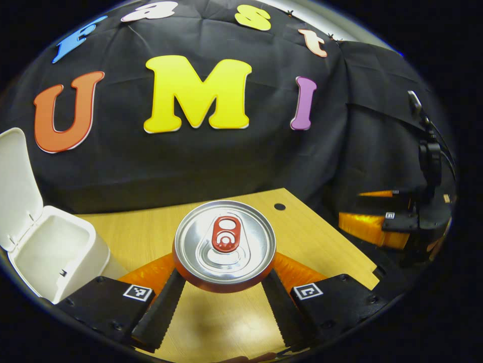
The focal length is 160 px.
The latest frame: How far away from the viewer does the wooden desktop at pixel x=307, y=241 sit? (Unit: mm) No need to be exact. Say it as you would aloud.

four hundred sixty-four millimetres

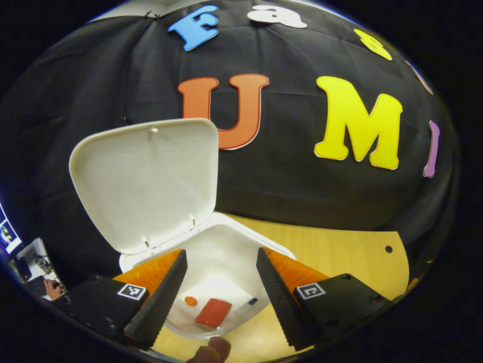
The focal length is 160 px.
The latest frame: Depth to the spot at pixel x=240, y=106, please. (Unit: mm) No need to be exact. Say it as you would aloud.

four hundred fifty-two millimetres

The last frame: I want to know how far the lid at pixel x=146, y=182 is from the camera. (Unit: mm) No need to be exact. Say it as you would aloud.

one hundred seventy-three millimetres

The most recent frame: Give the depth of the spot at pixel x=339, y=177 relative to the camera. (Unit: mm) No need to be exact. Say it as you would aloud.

four hundred fifty-seven millimetres

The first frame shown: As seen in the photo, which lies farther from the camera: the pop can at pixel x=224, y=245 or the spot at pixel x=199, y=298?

the spot at pixel x=199, y=298

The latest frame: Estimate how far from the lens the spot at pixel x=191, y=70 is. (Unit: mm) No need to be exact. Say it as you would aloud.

four hundred forty-three millimetres

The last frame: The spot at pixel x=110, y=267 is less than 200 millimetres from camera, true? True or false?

false

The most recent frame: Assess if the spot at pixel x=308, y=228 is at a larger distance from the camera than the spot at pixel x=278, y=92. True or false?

true

